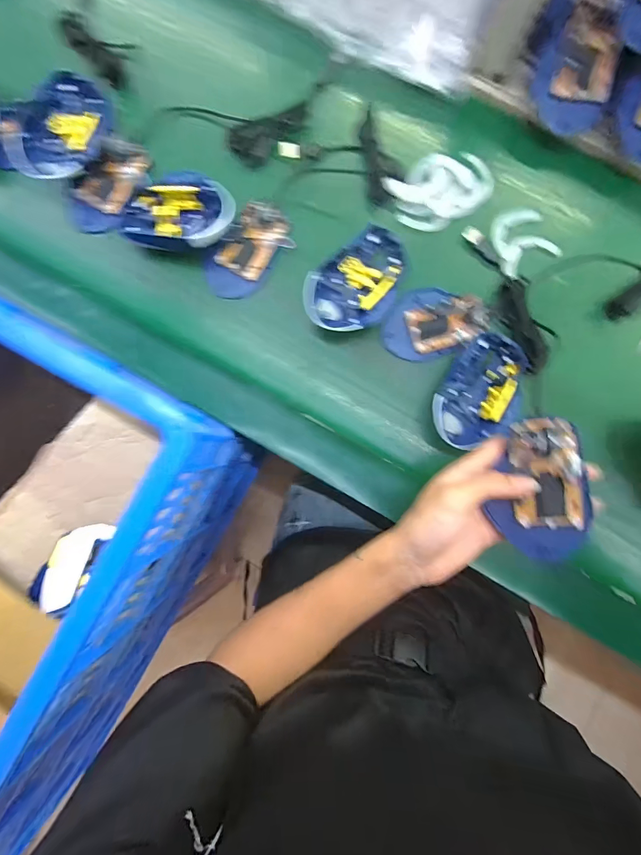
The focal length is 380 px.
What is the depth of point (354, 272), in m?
0.368
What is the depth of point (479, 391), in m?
0.359
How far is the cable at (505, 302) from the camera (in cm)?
39.4
